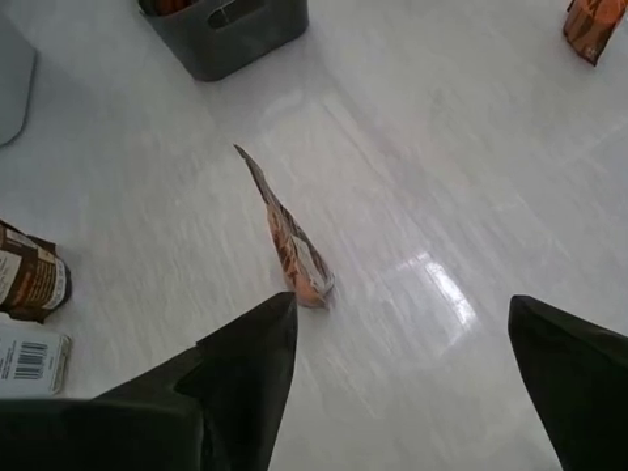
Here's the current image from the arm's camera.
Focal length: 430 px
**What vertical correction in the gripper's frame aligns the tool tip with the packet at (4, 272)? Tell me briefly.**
It's 6.4 centimetres down in the gripper's frame.

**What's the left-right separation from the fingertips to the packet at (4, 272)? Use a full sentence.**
The left-right offset of the packet at (4, 272) with respect to the end effector is 25.1 centimetres left.

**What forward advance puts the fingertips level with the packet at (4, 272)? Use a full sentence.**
The axial distance from the jaws to the packet at (4, 272) is 15.6 centimetres.

